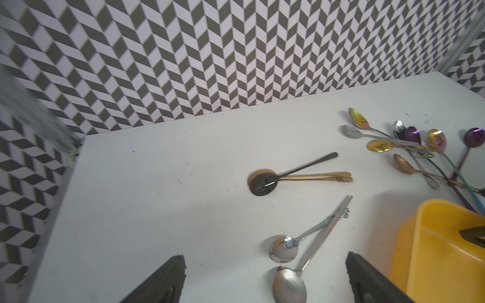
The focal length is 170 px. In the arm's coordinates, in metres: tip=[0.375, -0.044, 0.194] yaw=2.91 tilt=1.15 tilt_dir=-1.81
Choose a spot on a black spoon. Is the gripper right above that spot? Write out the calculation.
Black spoon: at (263, 183)
Where the gripper would land: (253, 287)
Gap right in the image ≈ 0.019 m
Gap up in the image ≈ 0.150 m
Image right, in the arm's axes = (cos(yaw), sin(yaw)) = (cos(2.91), sin(2.91)) = (-0.973, 0.230)
Image up, in the arm's axes = (-sin(yaw), cos(yaw)) = (-0.230, -0.973)
Move = gap right * image right + gap up * image up = 0.019 * (-0.973, 0.230) + 0.150 * (-0.230, -0.973) = (-0.053, -0.142) m
New position = tip + move = (0.375, -0.044) + (-0.053, -0.142) = (0.322, -0.186) m
Length of the move = sqrt((-0.053)^2 + (-0.142)^2) = 0.152 m
Lined up (within 0.02 m)? 0.152 >= 0.02, so no
